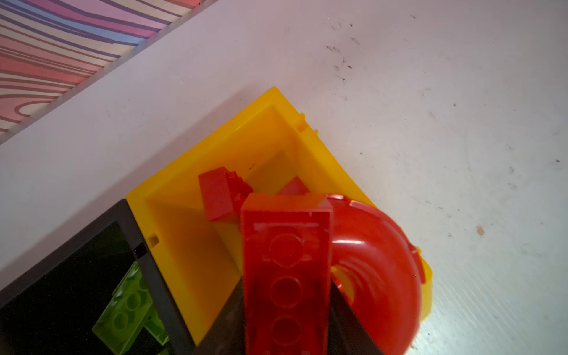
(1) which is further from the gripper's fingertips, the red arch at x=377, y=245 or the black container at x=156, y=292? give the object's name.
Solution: black container
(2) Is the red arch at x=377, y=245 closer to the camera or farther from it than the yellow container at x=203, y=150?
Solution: closer
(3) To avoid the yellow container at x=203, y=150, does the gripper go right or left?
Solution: right
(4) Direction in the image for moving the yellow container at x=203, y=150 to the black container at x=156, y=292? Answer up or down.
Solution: down
